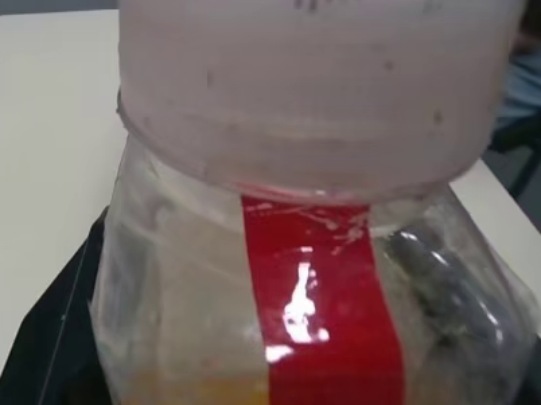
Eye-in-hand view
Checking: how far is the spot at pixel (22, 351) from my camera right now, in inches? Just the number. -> 2.4
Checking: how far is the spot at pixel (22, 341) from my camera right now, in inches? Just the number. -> 2.4
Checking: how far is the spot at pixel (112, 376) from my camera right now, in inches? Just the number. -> 2.4
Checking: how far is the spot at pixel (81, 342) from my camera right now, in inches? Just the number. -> 2.4
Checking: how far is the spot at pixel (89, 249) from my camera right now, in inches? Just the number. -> 2.7
